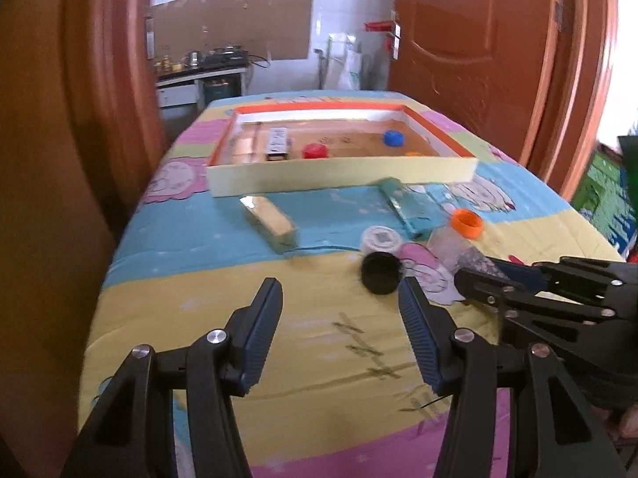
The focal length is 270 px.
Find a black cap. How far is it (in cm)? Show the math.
Pixel: (382, 270)
Opposite edges: (360, 273), (402, 273)
Span in the image = 402 - 360 = 42 px
Physical span ≈ 2.8 cm
Distance = focal length * physical span / span in the image = 270 * 2.8 / 42 = 18.0 cm
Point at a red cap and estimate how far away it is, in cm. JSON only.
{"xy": [314, 150], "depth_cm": 31.0}
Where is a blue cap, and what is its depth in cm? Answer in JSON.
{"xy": [392, 136], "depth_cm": 36.0}
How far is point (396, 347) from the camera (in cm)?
13.7
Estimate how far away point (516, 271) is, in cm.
15.2
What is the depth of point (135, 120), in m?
0.25
